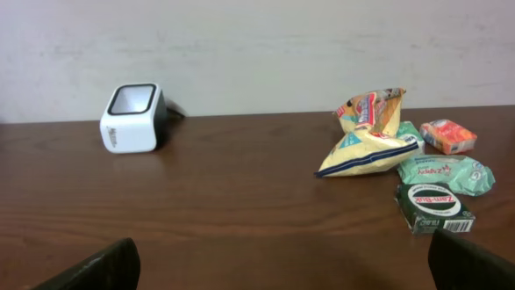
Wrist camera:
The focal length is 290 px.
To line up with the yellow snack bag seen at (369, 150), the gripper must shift right.
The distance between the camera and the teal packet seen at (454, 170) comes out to 370 millimetres.
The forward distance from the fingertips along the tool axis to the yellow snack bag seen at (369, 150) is 269 millimetres.
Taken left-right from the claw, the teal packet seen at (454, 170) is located 230 millimetres right.
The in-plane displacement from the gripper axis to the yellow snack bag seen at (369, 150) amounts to 117 millimetres right and 75 millimetres down.
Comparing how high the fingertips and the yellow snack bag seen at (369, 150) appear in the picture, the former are lower.
